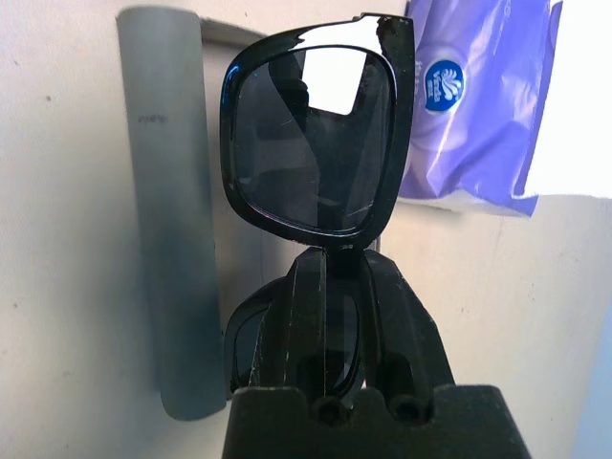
Which is the more distant of the grey case at pixel (x=173, y=240) and the black sunglasses at pixel (x=311, y=134)?
[A] the black sunglasses [B] the grey case
[B] the grey case
Say which is more distant from the camera: the surface at (x=228, y=168) or the surface at (x=99, y=125).
[A] the surface at (x=228, y=168) [B] the surface at (x=99, y=125)
[B] the surface at (x=99, y=125)
Tell me how far into the scene the surface at (x=246, y=109) sits, measured from the camera.
[A] 0.18m [B] 0.10m [C] 0.32m
[B] 0.10m
Tell me the distance between the camera and the surface at (x=252, y=15).
[A] 0.24m [B] 0.16m [C] 0.38m
[B] 0.16m
How far away does the surface at (x=322, y=56) sit from the point where this was shot?
[A] 0.16m [B] 0.10m
[B] 0.10m
Can you measure the grey case at pixel (x=173, y=240) to the surface at (x=246, y=109)?
[A] 0.41m [B] 0.21m [C] 0.06m [D] 0.11m
[C] 0.06m
For the log: distance between the surface at (x=252, y=15) and the surface at (x=228, y=168)?
[A] 0.16m [B] 0.09m
[B] 0.09m
In this photo, does the surface at (x=129, y=361) lie less than 0.3m from the point the shot was taken from?
[A] No [B] Yes
[B] Yes
